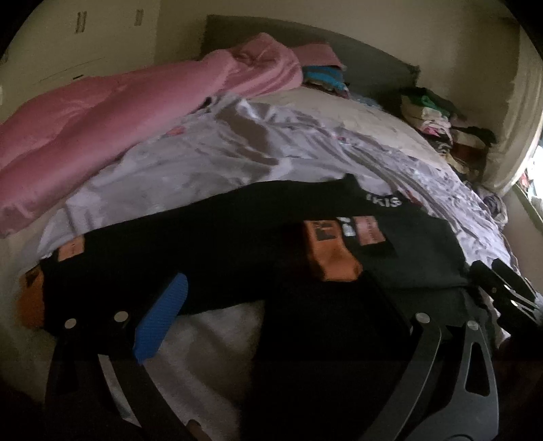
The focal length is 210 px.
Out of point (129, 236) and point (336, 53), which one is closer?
point (129, 236)

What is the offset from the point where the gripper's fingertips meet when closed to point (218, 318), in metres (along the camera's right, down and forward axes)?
(-0.047, 0.055, 0.034)

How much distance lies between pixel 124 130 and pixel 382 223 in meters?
0.484

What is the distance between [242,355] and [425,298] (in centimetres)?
23.3

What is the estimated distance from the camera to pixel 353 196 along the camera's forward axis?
321mm

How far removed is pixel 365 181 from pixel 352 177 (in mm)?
75

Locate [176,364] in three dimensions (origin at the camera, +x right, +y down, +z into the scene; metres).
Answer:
(-0.074, 0.116, 0.120)

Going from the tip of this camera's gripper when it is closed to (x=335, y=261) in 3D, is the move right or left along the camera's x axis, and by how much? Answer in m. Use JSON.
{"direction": "right", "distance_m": 0.071}

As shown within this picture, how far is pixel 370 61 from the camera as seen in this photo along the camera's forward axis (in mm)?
1400

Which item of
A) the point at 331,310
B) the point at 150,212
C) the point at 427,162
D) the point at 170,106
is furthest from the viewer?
the point at 427,162

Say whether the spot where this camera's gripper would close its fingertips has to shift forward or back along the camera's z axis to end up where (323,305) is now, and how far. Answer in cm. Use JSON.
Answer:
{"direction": "forward", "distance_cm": 5.1}

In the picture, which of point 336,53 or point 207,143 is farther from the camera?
point 336,53

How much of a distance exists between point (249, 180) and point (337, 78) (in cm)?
154.3

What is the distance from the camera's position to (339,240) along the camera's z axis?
248 millimetres

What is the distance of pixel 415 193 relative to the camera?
1.413ft

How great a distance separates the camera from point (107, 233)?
0.633 feet

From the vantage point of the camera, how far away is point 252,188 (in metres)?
0.281

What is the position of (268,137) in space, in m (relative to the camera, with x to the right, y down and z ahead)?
(-0.007, -0.165, 0.416)

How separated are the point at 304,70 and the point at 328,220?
1490mm

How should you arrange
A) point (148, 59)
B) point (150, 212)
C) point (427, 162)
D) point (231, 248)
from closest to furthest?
point (231, 248), point (150, 212), point (427, 162), point (148, 59)

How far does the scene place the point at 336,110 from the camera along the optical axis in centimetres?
95.5

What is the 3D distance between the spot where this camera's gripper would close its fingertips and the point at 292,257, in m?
0.090

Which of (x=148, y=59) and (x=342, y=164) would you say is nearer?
(x=342, y=164)

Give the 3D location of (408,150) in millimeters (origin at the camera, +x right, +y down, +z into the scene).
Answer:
(635, -306, 784)

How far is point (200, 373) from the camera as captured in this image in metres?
0.123

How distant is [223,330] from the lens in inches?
6.14

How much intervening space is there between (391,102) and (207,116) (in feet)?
6.218
